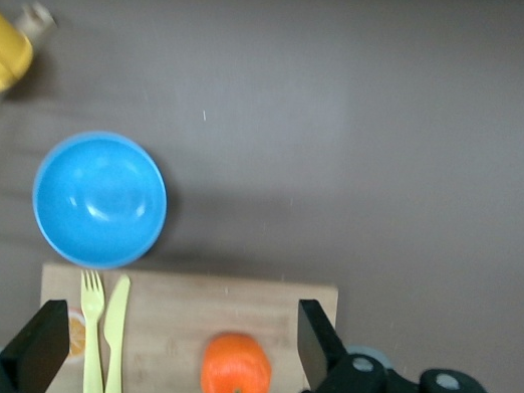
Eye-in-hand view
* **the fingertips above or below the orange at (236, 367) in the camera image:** above
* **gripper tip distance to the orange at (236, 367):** 263 millimetres
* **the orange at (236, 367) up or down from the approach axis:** down
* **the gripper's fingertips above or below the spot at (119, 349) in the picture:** above
